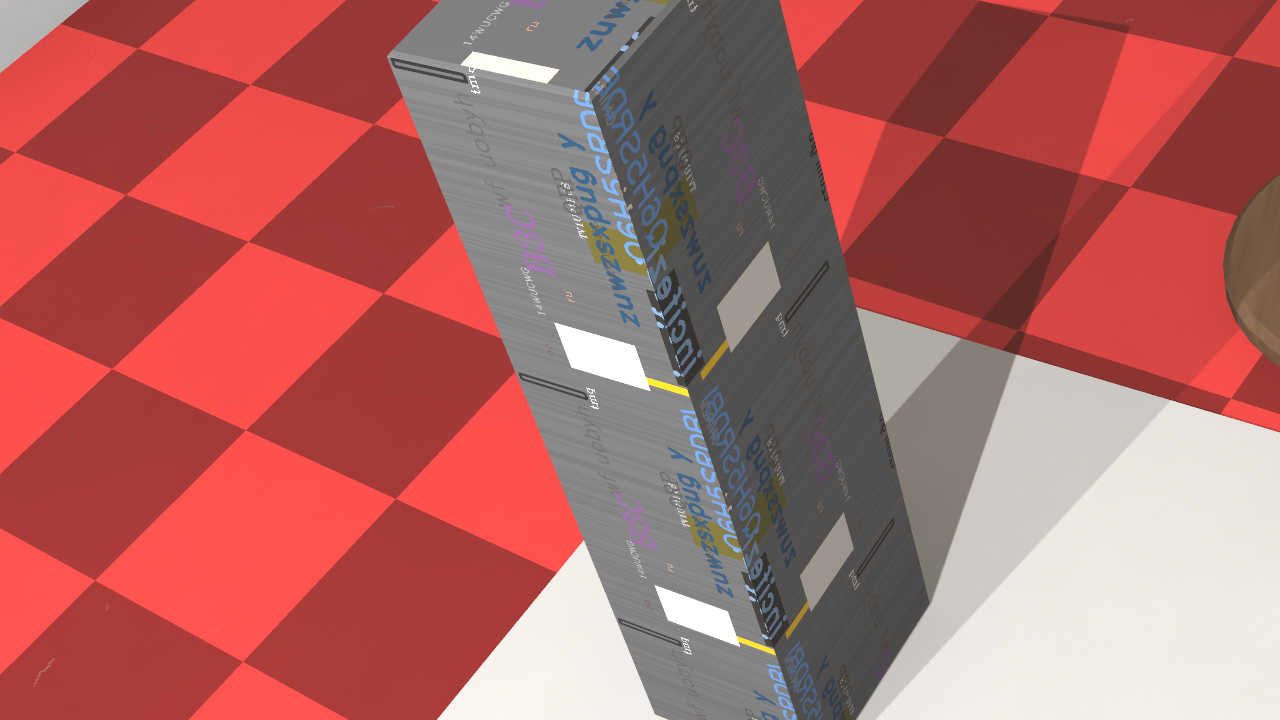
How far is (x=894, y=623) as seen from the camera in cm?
44.6

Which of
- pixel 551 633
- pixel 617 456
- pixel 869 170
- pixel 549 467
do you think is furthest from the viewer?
pixel 869 170

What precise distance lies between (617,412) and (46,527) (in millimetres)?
226

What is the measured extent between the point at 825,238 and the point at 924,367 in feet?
0.430

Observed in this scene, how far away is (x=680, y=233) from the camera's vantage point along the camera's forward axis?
34.5cm

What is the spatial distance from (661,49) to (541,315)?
5.9 cm

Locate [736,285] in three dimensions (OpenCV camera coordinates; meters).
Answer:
(0.016, -0.012, 0.363)

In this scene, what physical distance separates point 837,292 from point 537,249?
0.065m

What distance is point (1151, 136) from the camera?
0.547 meters

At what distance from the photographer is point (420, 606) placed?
0.496 m

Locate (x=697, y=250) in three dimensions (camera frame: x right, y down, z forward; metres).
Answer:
(0.009, -0.018, 0.350)

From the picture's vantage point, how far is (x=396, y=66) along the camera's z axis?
0.339 metres

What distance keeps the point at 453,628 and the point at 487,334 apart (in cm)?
9.5

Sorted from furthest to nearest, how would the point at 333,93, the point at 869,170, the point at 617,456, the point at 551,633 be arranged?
the point at 333,93
the point at 869,170
the point at 551,633
the point at 617,456

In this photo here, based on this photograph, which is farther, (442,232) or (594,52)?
(442,232)

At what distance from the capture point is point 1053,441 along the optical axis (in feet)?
1.583

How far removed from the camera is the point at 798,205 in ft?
1.225

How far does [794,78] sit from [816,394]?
0.205ft

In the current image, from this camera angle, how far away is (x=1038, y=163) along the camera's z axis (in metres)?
0.551

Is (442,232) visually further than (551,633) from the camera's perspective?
Yes

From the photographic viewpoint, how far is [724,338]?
364mm

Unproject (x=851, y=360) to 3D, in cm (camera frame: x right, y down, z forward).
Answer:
(3.9, 0.0, 40.3)

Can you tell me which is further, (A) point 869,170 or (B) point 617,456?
(A) point 869,170
